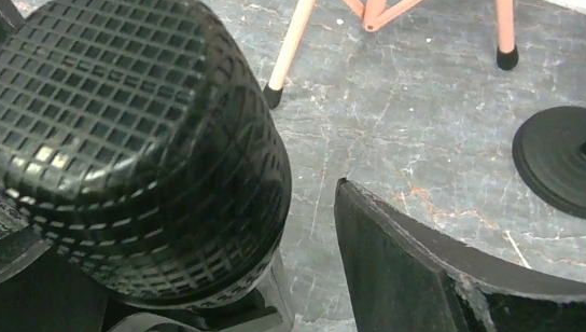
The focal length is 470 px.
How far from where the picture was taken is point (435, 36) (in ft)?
1.718

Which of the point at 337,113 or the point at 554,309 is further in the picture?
the point at 337,113

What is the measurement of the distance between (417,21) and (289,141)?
0.214 m

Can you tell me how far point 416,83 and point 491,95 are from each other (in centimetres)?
7.3

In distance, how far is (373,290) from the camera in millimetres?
115

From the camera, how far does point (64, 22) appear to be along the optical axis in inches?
2.34

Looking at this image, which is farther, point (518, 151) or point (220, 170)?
point (518, 151)

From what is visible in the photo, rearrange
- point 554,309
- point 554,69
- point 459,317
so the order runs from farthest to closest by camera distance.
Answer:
point 554,69, point 459,317, point 554,309

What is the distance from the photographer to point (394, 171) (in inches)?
17.49

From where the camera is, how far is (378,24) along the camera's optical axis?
0.486 metres

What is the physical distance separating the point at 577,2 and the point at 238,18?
15.24 inches

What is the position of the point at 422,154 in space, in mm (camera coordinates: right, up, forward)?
(119, 11, 453)

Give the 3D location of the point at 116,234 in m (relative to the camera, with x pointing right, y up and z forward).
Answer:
(-0.022, -0.009, 0.057)

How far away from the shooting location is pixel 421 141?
1.510 feet

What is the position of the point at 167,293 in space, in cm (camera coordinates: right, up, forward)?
(-2.2, -2.2, 7.9)

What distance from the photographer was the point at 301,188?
43.2 centimetres

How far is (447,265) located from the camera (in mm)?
85

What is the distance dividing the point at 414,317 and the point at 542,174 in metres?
0.390

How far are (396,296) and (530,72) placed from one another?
1.559ft

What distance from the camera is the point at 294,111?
47.2 centimetres

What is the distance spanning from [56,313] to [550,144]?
1.476ft

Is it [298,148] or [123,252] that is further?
[298,148]

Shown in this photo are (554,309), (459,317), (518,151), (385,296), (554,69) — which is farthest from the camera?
(554,69)
